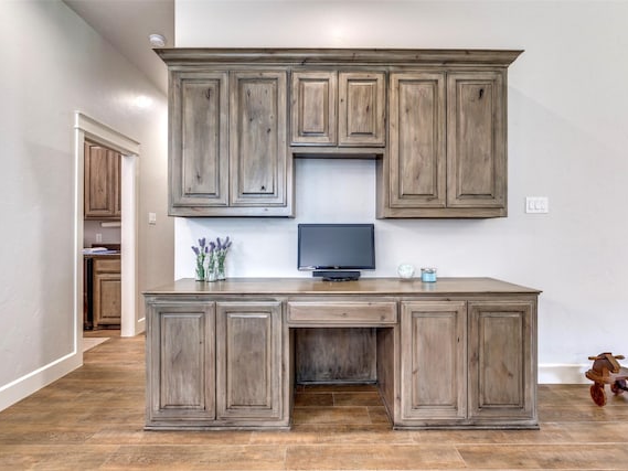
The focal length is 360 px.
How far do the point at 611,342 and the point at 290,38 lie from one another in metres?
3.41

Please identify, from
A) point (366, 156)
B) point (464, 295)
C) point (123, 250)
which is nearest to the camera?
point (464, 295)

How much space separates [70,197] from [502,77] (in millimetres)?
3463

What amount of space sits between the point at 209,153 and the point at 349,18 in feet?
5.03

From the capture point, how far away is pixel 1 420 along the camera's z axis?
7.11ft

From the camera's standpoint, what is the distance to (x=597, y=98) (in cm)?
273

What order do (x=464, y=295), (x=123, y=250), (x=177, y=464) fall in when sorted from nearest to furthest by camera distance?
(x=177, y=464), (x=464, y=295), (x=123, y=250)

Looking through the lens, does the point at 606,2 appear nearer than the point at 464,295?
No

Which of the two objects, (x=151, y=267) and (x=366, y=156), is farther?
(x=151, y=267)

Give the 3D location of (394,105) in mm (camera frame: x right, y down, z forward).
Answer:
(537, -868, 2376)

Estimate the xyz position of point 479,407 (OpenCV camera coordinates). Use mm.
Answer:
(970, 1010, 2088)

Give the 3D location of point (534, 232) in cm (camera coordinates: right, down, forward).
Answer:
(170, -3, 275)

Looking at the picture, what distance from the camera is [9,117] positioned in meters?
2.42

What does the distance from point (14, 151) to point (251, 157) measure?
1643 mm

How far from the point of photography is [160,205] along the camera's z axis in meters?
4.51

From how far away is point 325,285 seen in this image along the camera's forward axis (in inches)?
91.8

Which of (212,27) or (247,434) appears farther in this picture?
(212,27)

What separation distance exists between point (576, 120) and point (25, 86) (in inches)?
161

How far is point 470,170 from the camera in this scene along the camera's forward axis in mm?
2395

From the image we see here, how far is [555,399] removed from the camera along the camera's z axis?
8.04 feet

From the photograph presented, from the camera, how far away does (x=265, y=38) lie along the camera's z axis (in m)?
2.72

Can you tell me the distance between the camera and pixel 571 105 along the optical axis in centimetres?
273

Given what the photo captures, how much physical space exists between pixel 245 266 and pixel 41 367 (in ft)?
5.57
